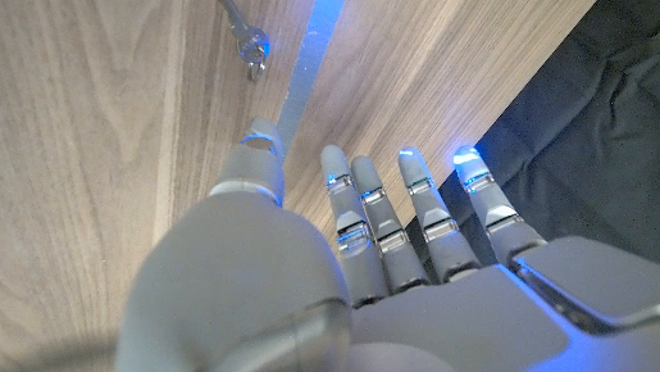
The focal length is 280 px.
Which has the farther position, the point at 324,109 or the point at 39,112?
the point at 324,109

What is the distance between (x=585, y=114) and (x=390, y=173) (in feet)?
0.74

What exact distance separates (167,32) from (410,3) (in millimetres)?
154

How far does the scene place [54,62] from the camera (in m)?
0.16

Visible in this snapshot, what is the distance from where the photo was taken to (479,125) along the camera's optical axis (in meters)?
0.35

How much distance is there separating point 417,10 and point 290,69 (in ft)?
0.33

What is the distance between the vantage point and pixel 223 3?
16.9cm

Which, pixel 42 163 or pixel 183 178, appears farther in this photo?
pixel 183 178

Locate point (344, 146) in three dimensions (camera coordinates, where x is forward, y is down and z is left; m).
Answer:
(0.280, -0.034, -0.015)

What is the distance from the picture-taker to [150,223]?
9.90 inches

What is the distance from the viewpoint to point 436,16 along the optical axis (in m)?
0.22

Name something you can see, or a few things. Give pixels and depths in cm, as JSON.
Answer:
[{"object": "key", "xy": [242, 30], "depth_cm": 18.0}]

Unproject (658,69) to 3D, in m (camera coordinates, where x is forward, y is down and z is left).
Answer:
(0.263, -0.105, -0.323)

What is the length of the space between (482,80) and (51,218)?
0.38 m

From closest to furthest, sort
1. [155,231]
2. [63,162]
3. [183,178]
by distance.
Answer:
[63,162] < [183,178] < [155,231]

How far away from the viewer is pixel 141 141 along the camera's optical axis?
20.2 centimetres

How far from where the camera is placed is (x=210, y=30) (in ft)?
0.57

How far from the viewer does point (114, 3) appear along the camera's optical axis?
0.15 m
